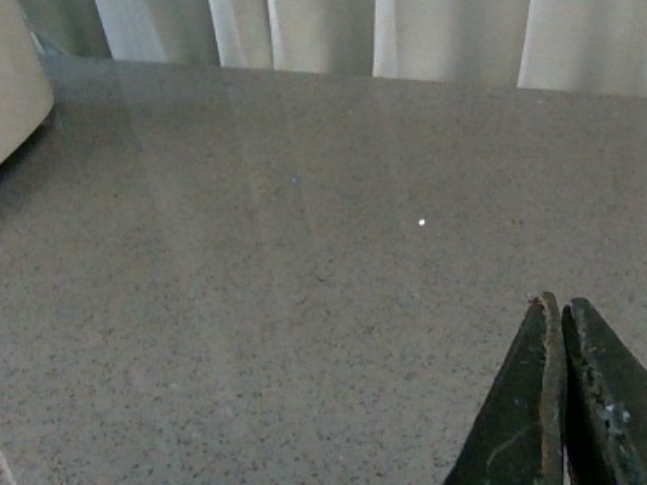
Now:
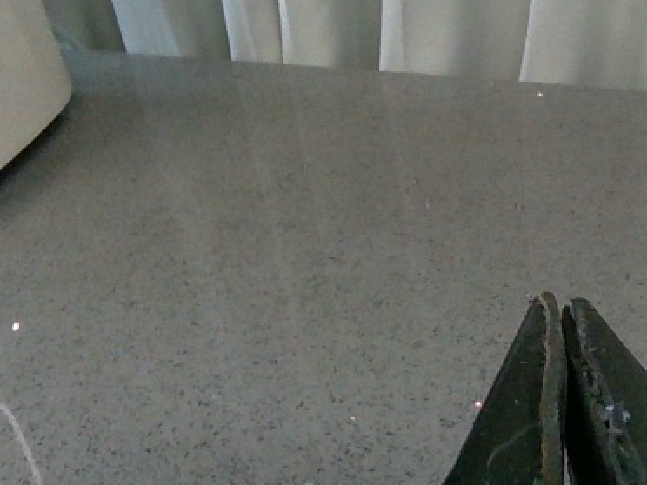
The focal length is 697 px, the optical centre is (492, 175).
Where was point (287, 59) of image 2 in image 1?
[278, 65]
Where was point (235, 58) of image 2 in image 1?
[224, 64]
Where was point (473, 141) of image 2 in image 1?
[470, 152]
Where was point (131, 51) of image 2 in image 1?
[116, 57]
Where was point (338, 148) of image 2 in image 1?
[329, 160]
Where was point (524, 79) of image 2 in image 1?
[522, 85]
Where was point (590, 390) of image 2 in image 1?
on the gripper
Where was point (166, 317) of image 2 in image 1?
[146, 345]
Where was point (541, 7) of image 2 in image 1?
[540, 11]
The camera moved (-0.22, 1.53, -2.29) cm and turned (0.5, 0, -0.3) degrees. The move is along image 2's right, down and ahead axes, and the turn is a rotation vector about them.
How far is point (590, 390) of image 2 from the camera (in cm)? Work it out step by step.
Same point in image 1: it moves with the camera, so can't triangulate
Depth ≈ 7.9 cm
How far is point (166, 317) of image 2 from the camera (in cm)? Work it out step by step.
Same point in image 1: (146, 345)
Lens distortion: small
Without the rotation = (146, 345) rotated by (-0.5, 0, 0.3) degrees = (144, 350)
Disparity in y = 350 − 317 = 33 px
Pixels from centre = 350 − 175 = 175 px
Depth = (focal length × move down − pixels from centre × move ahead) / disparity = (697 × 1.53 − 175 × (-2.29)) / 33 = (1066.41 − (-400.75)) / 33 = 1467.16 / 33 = 44.5 cm
